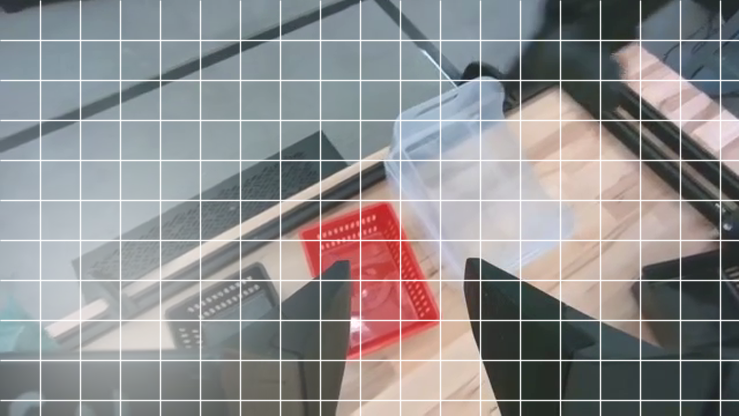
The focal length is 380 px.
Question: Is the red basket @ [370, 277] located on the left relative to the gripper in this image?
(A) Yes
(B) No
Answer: A

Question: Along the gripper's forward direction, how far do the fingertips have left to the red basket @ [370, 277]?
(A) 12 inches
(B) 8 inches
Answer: A

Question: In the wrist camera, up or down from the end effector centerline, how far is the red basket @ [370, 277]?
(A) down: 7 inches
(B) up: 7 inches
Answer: A

